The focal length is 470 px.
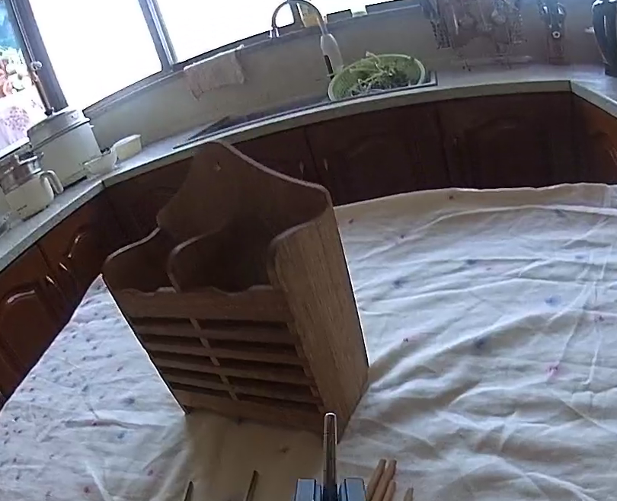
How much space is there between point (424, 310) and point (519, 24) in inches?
53.09

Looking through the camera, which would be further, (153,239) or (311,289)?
(153,239)

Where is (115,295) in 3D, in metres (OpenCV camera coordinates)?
(-0.134, 0.026, 0.306)

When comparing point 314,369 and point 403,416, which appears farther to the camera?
point 403,416

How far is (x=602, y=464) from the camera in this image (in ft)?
0.665

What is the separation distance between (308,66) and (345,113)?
58.1 cm

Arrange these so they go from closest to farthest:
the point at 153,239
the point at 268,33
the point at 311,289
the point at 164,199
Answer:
the point at 311,289
the point at 153,239
the point at 164,199
the point at 268,33

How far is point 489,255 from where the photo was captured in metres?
0.429

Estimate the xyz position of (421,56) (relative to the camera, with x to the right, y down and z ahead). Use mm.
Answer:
(387, -717, 1560)

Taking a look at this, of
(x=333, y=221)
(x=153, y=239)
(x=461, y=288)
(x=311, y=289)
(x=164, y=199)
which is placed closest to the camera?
(x=311, y=289)

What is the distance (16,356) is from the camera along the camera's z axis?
1.048 metres

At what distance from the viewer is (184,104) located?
1.878 meters

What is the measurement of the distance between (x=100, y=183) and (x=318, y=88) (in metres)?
0.845

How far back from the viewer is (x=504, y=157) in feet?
3.823

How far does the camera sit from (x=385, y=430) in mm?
277

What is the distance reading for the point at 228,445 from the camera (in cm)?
30.4

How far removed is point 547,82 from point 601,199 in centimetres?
74.9

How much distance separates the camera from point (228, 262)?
0.980ft

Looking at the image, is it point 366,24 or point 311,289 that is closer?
point 311,289

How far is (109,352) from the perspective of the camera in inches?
18.93

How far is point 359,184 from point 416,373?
3.392 feet

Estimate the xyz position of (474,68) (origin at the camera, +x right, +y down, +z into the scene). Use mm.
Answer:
(514, -619, 1382)

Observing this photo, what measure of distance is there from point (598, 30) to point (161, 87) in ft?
5.335
